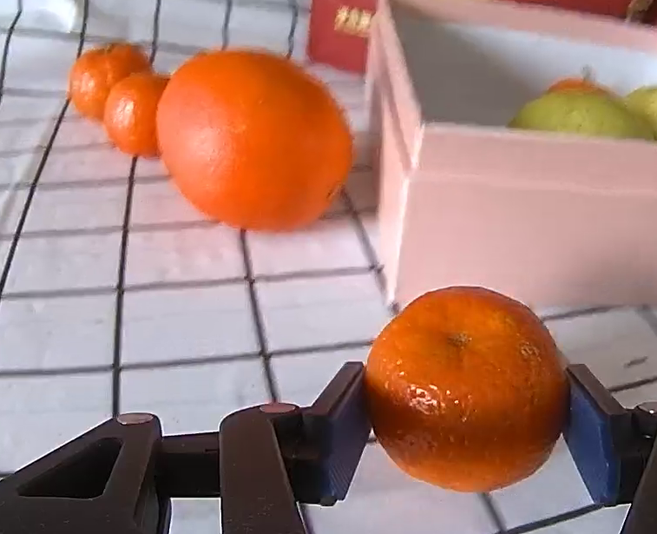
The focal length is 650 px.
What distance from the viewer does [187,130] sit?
22.9 centimetres

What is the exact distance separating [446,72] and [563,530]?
0.926ft

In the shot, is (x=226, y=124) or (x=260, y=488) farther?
(x=226, y=124)

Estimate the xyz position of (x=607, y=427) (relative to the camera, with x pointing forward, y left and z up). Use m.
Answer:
(0.098, -0.045, -0.027)

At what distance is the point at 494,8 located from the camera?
0.35 m

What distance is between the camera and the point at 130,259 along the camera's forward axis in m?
0.24

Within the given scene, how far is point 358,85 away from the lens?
0.41 metres

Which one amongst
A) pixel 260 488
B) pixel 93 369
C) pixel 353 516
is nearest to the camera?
pixel 260 488

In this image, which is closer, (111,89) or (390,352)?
(390,352)

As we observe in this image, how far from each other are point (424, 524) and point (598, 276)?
11.7 cm

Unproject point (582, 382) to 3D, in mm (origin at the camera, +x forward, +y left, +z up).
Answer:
(126, -52, -25)

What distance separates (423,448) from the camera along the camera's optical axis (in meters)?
0.13

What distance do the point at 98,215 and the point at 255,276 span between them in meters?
0.08

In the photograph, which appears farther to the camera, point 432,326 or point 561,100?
point 561,100

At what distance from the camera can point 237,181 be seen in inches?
9.04

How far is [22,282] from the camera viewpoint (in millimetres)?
225

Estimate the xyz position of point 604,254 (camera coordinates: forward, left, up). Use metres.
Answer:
(0.215, -0.097, 0.004)

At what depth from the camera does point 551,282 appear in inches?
8.76

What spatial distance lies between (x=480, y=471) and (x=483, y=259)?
101mm

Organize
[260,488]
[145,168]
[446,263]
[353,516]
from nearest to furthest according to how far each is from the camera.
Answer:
[260,488]
[353,516]
[446,263]
[145,168]

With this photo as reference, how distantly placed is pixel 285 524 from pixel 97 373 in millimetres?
139

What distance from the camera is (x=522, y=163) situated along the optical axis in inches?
7.69

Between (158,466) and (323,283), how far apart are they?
0.15 m
